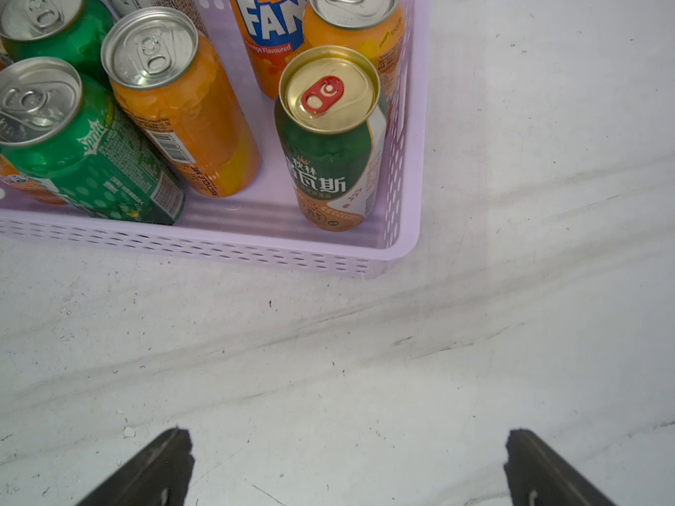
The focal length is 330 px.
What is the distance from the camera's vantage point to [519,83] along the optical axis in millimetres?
316

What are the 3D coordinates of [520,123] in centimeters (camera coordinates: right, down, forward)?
(17.2, -11.3, 30.3)

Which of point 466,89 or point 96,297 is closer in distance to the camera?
point 96,297

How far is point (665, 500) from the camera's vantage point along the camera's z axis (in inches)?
8.26

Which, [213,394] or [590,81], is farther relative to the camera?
[590,81]

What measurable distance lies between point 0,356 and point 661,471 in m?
0.488

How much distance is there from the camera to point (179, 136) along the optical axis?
21.0 centimetres

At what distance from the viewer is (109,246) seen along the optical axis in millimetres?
281

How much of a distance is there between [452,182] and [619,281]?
15.2cm

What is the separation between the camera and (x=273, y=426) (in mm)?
235

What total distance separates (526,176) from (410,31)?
15.1 cm

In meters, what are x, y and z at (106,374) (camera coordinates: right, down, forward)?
(-0.172, 0.085, 0.251)

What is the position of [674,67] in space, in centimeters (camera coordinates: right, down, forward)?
(33.6, -17.1, 31.6)

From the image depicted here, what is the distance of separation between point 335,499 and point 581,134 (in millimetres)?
354

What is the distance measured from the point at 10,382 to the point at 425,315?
0.316 metres

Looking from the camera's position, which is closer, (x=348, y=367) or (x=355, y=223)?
(x=348, y=367)

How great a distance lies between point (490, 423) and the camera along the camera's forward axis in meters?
0.229

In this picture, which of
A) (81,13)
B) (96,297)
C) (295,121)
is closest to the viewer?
(295,121)

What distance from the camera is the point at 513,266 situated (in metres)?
0.263

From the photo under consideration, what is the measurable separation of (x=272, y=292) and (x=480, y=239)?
0.177 metres

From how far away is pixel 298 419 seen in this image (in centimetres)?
23.6

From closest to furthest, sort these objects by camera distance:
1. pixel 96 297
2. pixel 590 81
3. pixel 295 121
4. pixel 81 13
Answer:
pixel 295 121 < pixel 81 13 < pixel 96 297 < pixel 590 81

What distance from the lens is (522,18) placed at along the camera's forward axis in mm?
341
